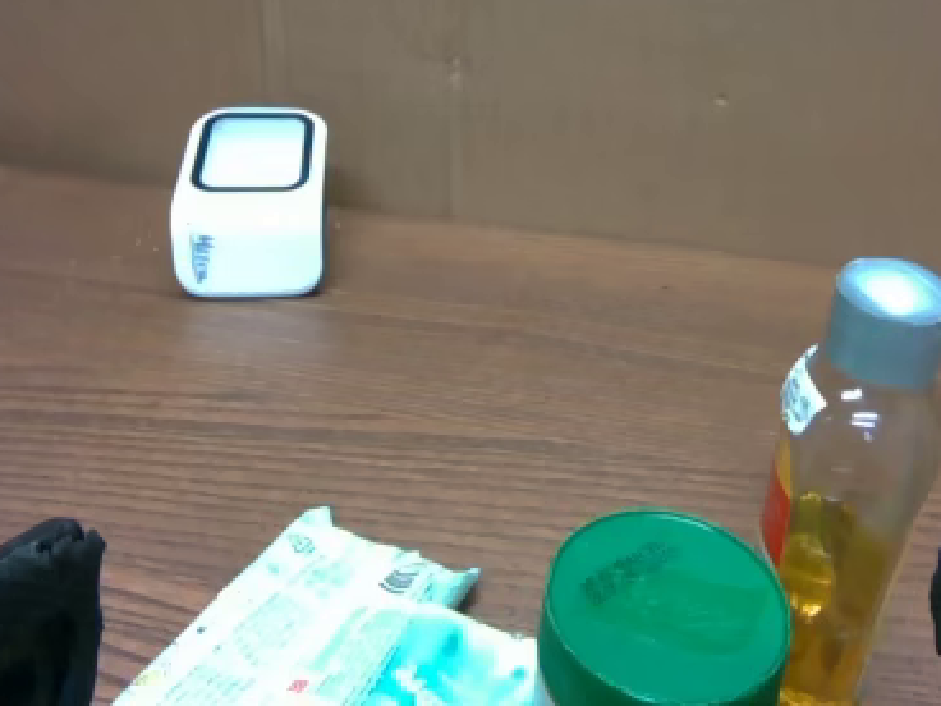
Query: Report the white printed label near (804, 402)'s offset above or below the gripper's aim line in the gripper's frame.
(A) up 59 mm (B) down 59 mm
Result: B
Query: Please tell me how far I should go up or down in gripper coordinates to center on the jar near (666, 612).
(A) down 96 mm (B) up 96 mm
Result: A
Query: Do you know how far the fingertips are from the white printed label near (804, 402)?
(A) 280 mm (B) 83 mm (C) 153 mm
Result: C
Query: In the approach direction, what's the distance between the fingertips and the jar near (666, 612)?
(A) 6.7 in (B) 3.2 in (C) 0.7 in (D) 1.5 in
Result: B
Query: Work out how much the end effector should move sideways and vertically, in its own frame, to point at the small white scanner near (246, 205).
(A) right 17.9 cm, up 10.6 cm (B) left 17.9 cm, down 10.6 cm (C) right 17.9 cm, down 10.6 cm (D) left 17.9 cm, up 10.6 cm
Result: B
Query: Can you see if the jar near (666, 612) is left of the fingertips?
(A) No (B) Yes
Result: A
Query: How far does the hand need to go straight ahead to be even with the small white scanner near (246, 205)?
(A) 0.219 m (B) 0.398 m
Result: B
